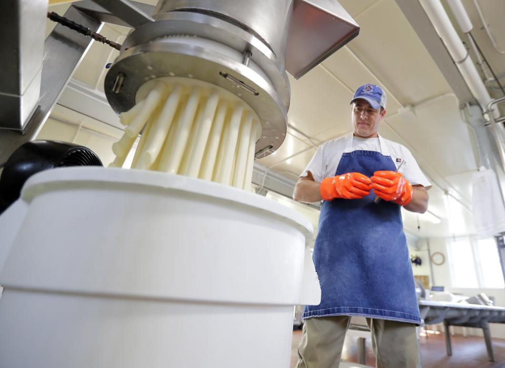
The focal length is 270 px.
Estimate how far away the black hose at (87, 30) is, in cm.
45.6
